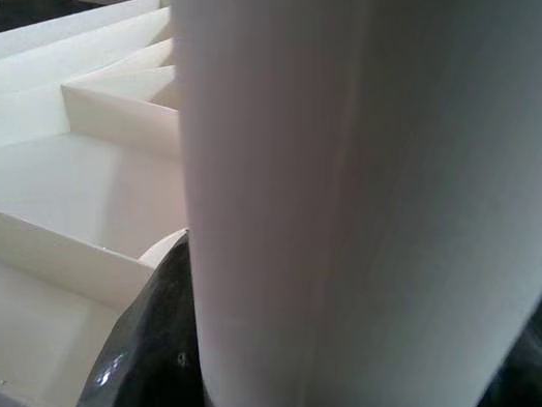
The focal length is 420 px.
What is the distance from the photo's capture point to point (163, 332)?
61mm

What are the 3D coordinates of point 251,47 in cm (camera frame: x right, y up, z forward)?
(-0.2, 1.7, 4.5)

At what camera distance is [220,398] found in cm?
6.2

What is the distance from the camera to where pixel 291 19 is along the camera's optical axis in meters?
0.041

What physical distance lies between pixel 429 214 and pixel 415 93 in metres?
0.014

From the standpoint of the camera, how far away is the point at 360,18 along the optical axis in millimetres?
38

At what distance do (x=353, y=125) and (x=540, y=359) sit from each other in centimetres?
5.0

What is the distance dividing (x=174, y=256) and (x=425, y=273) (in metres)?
0.042

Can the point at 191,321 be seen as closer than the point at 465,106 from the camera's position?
No

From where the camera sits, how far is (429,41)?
0.125 feet

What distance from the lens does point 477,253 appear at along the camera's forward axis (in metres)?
0.051

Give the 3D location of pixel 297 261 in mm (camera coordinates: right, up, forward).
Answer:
(3, -7, 53)

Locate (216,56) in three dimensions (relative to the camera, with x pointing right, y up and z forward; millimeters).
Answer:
(-6, 17, 48)

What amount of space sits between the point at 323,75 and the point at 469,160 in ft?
0.059

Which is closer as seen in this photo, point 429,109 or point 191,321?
point 429,109

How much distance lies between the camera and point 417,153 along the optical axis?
0.044 m

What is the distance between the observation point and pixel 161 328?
0.061 meters

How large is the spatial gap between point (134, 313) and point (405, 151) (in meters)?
0.047

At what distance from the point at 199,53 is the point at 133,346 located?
4.1 cm

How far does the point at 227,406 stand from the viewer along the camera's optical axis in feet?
0.202
